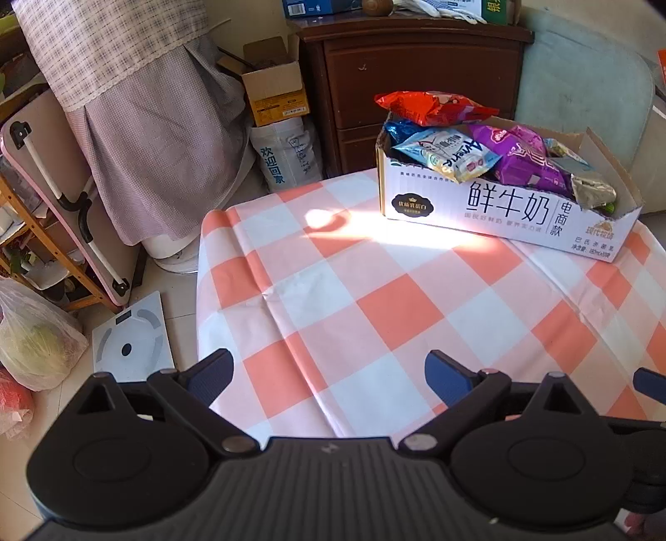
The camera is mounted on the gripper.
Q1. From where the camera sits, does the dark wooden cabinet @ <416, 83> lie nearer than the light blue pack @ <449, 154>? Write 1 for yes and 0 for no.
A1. 0

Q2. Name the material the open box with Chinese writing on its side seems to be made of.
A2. cardboard

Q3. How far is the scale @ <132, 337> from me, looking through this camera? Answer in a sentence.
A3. The scale @ <132, 337> sits about 64.5 centimetres away.

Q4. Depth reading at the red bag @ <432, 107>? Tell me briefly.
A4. 24.1 centimetres or so.

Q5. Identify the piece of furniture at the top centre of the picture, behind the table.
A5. a dark wooden cabinet

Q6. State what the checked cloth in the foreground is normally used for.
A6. covering a table

